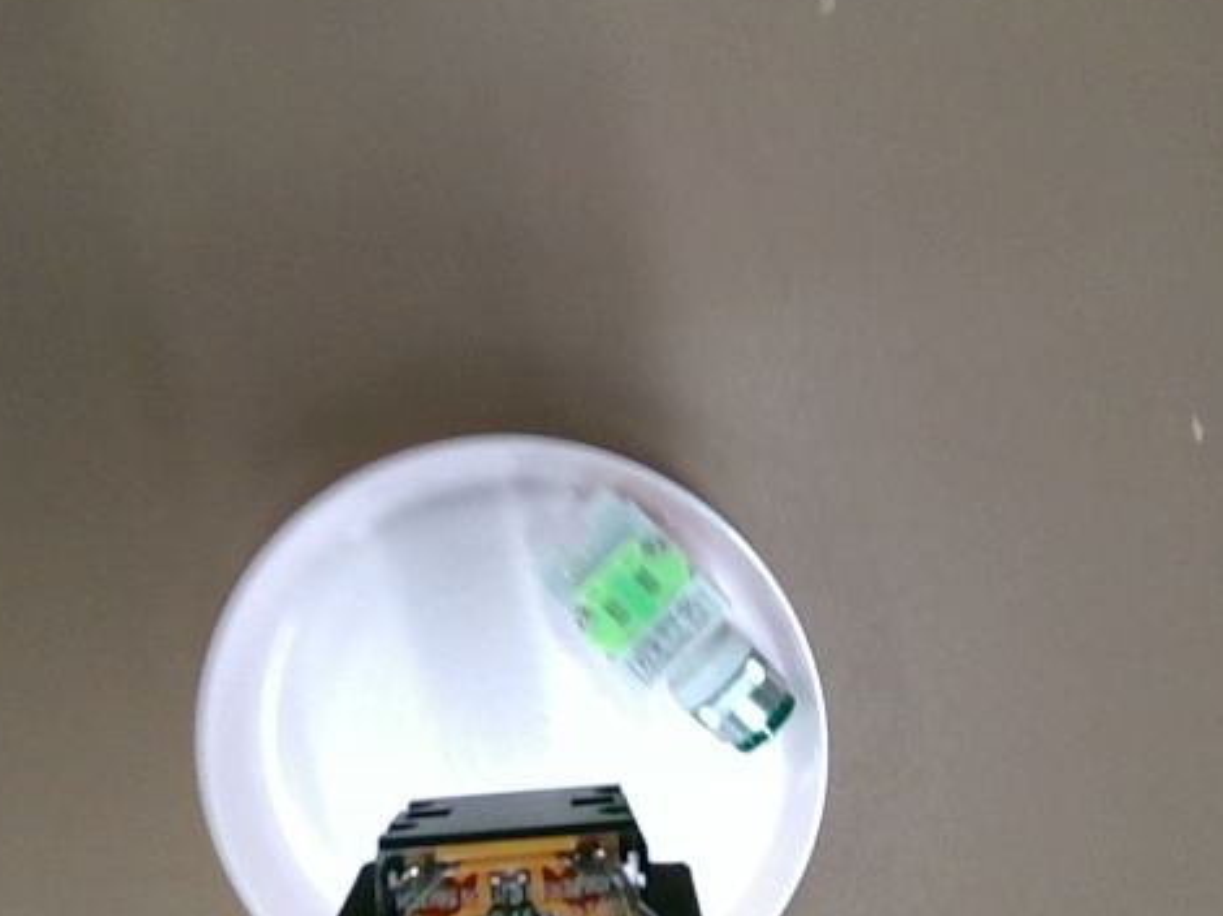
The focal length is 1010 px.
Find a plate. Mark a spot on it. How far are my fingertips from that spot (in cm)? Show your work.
Where the fingertips would meet: at (525, 914), depth: about 16.4 cm
Plate: at (396, 662), depth: about 30.6 cm
Ahead = object depth - fingertip depth = 30.6 - 16.4 = 14.2 cm
Right of the fingertips: about -4.8 cm
Down from the fingertips: about -2.5 cm
Total distance = sqrt(ahead^2 + right^2 + down^2) = sqrt(14.2^2 + (-4.8)^2 + (-2.5)^2) = 15.2 cm
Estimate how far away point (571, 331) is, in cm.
30.0
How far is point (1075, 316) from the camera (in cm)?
29.6
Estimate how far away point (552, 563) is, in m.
0.293
